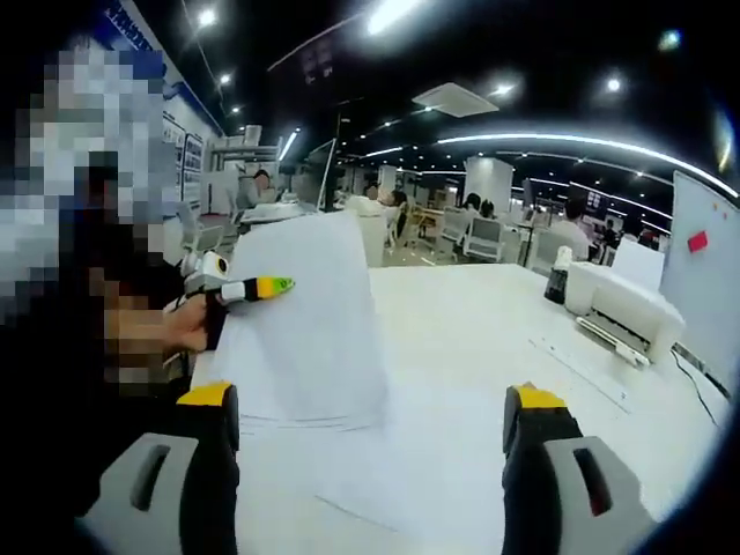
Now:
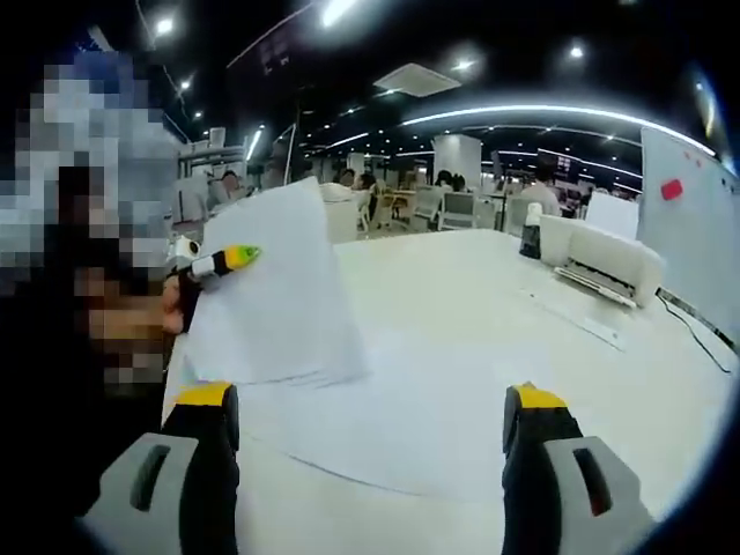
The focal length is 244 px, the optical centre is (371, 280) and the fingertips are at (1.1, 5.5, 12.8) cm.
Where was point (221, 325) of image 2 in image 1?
[248, 354]
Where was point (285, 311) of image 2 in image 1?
[315, 351]
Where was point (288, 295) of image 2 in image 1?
[320, 335]
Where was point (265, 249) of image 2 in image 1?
[298, 280]
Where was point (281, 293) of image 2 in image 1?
[313, 331]
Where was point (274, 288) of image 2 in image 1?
[306, 325]
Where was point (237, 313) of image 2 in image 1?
[265, 345]
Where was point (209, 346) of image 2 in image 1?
[234, 372]
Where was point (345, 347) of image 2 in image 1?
[372, 394]
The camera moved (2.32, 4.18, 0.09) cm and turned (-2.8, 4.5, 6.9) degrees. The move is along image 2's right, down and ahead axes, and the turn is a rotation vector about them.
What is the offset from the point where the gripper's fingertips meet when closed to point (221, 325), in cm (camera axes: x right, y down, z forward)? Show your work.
Same point in image 1: (248, 354)
Lens distortion: too large to triangulate
Depth ≈ 25.9 cm
Right of the camera ≈ -18.7 cm
Down from the camera ≈ 5.6 cm
From the fingertips = (right, down, depth) - fingertips = (-18.7, 5.6, 25.9) - (1.1, 5.5, 12.8) = (-19.8, 0.1, 13.1) cm
Between the fingers? no
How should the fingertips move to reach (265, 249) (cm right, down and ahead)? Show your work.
Same point in image 1: (298, 280)
Lens distortion: too large to triangulate
Depth ≈ 30.7 cm
Right of the camera ≈ -14.4 cm
Down from the camera ≈ -4.3 cm
From the fingertips = (right, down, depth) - fingertips = (-14.4, -4.3, 30.7) - (1.1, 5.5, 12.8) = (-15.5, -9.8, 17.9) cm
Between the fingers? no
